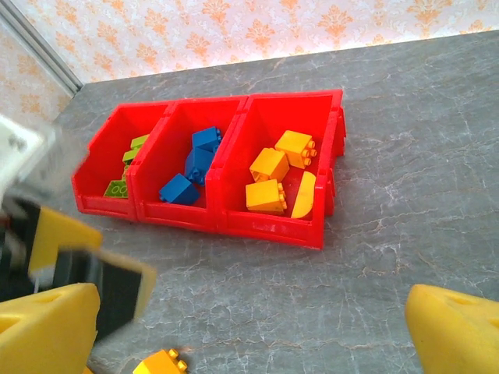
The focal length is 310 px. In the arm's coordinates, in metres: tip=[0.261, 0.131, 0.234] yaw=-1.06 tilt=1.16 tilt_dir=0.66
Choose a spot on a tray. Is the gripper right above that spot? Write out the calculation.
Tray: at (273, 228)
Spot straight below the gripper: below the image
Gap right in the image ≈ -0.039 m
Gap up in the image ≈ 0.133 m
Image right, in the arm's axes = (cos(yaw), sin(yaw)) = (cos(-1.06), sin(-1.06)) = (0.489, -0.872)
Image up, in the arm's axes = (-sin(yaw), cos(yaw)) = (0.872, 0.489)
Move = gap right * image right + gap up * image up = -0.039 * (0.489, -0.872) + 0.133 * (0.872, 0.489) = (0.097, 0.099) m
New position = tip + move = (0.261, 0.131) + (0.097, 0.099) = (0.358, 0.230) m
Length of the move = sqrt(0.097^2 + 0.099^2) = 0.139 m
Lined up (within 0.02 m)? 0.139 >= 0.02, so no
